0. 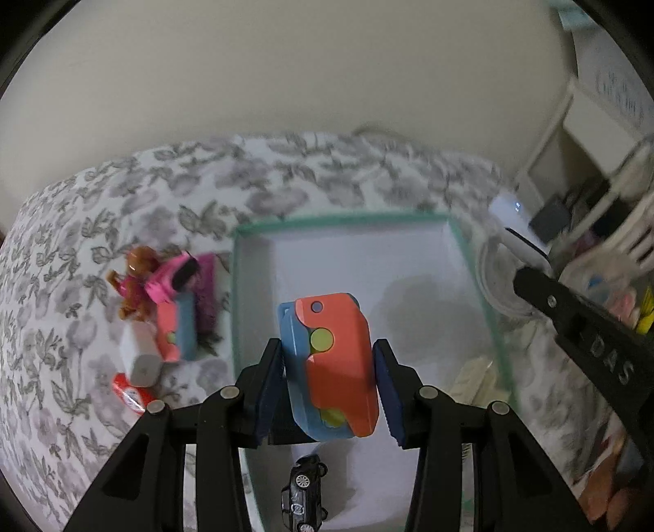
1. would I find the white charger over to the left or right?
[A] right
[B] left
[B]
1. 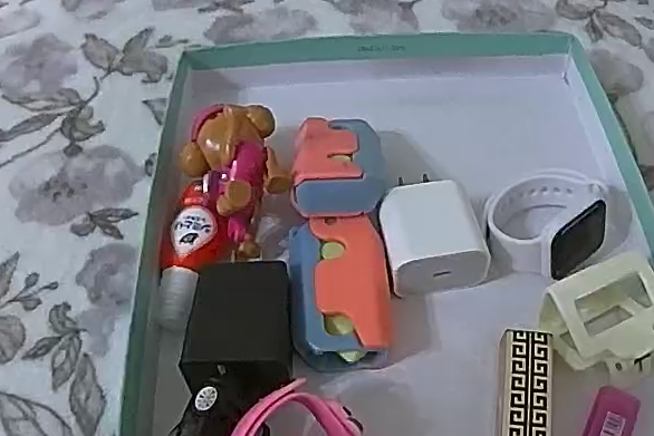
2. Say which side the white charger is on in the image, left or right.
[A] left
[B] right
[B]
